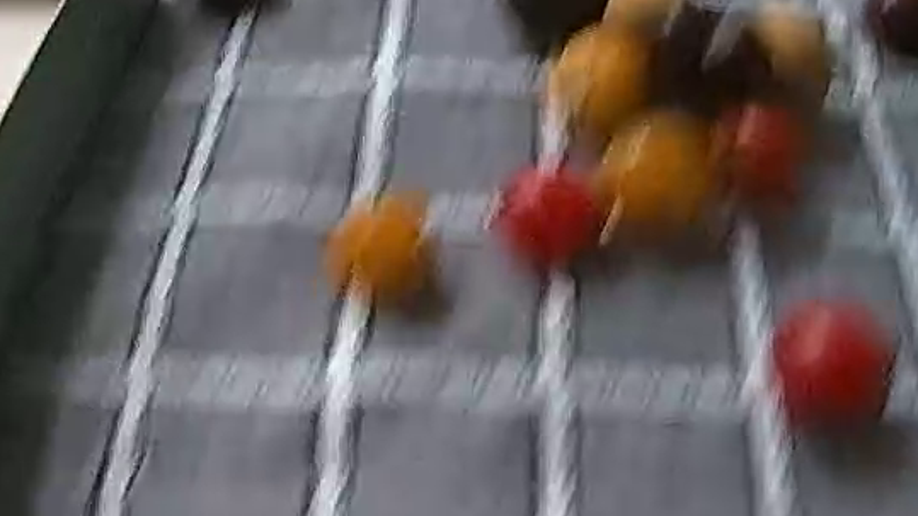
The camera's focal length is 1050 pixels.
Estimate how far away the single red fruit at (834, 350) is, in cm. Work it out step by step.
Actual size ≈ 2.1 cm
Opposite edges: (834, 302), (834, 423)
Apparent size = 423 - 302 = 121 px
Depth = focal length × actual size / apparent size = 1050 × 2.1 / 121 = 18.2 cm
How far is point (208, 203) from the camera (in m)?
0.216
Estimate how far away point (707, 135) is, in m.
0.212
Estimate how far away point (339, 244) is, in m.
0.196
